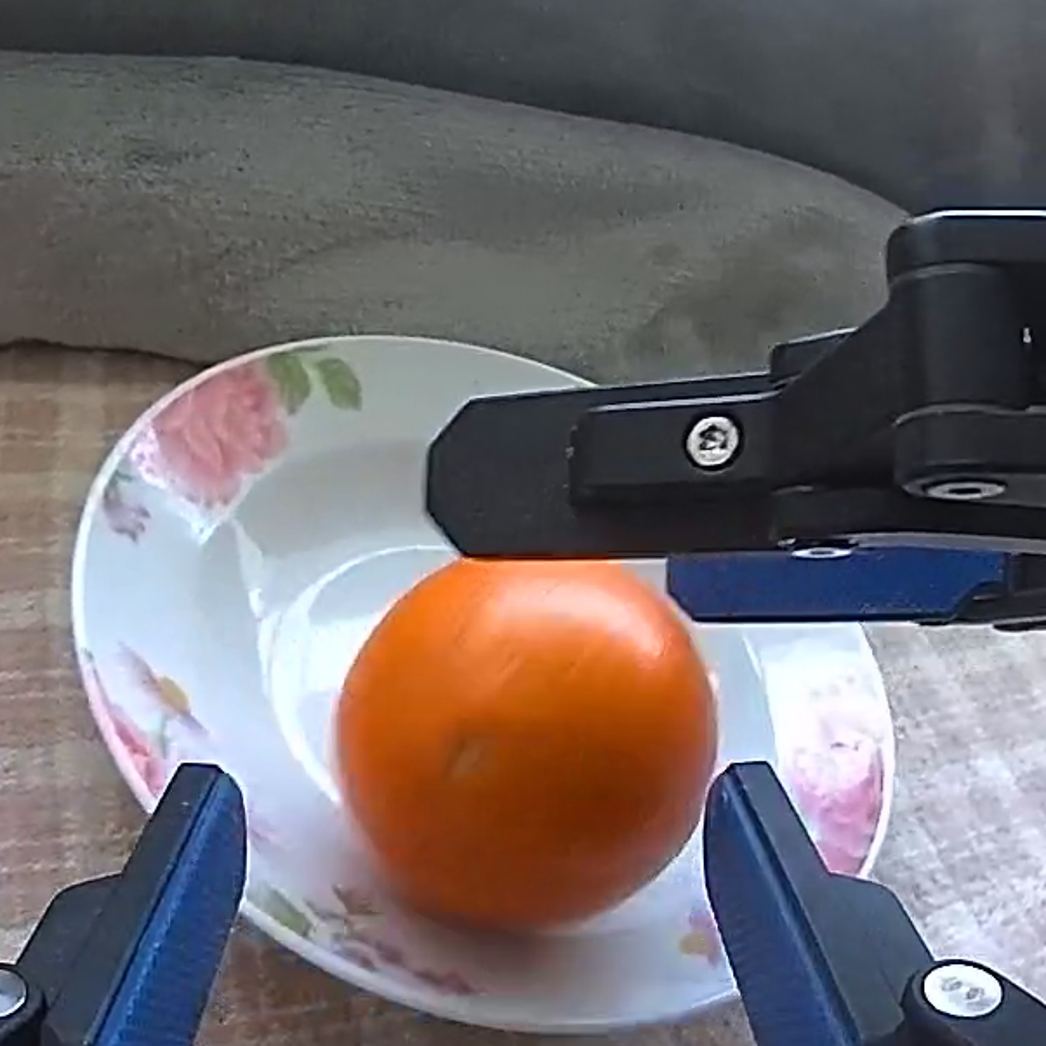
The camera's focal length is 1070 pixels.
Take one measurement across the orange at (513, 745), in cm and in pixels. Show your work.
Physical size ≈ 5.9 cm
Edge pixels: (335, 741), (717, 751)
Size in pixels = √((717 - 335)² + (751 - 741)²) = 382 px
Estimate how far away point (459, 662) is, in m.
0.15
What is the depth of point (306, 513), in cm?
24.7
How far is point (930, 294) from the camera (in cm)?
6.9
